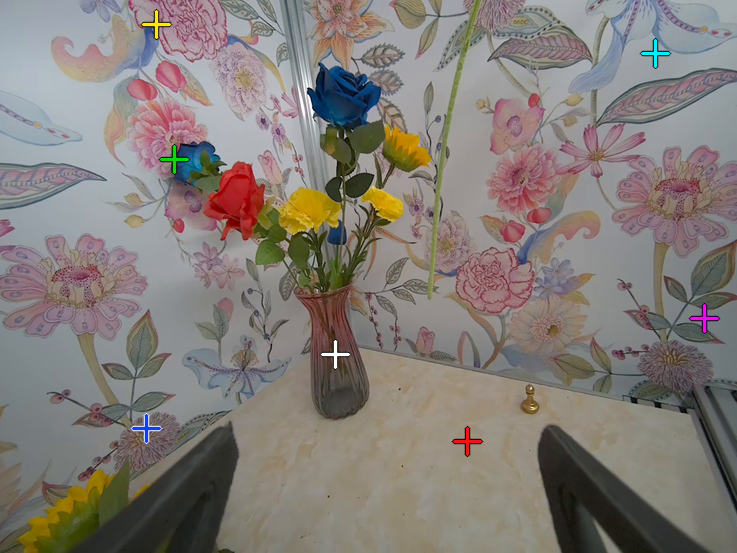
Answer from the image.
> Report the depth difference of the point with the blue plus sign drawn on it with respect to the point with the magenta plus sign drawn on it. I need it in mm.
92 millimeters behind.
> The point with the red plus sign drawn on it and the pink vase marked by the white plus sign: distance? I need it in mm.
238 millimeters
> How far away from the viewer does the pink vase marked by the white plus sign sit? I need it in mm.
Depth: 525 millimeters.
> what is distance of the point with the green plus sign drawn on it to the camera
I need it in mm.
It's about 515 millimeters away.
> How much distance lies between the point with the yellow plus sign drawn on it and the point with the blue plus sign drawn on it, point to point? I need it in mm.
Roughly 622 millimeters.
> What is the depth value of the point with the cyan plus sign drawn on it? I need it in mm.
Its depth is about 401 millimeters.
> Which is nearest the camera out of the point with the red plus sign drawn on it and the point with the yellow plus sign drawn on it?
That's the point with the red plus sign drawn on it.
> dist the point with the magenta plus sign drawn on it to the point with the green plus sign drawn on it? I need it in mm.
Somewhere around 863 millimeters.
